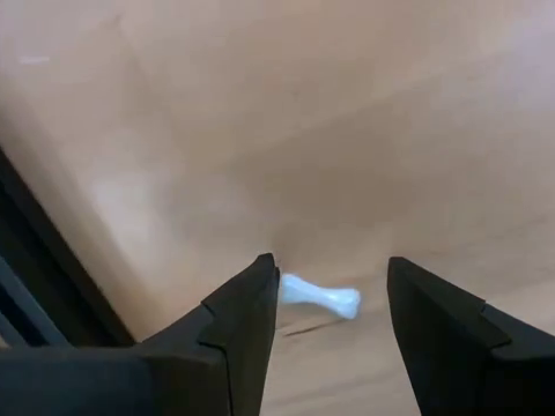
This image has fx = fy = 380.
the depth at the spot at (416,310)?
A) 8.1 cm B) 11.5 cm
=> A
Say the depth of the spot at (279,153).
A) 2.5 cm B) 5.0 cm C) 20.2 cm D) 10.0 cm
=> D
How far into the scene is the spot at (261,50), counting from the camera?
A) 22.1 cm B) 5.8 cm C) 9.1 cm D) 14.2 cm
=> C
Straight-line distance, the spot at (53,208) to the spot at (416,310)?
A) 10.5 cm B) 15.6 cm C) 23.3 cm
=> A
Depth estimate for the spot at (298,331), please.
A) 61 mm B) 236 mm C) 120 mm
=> C
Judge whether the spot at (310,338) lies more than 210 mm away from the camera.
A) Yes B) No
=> B
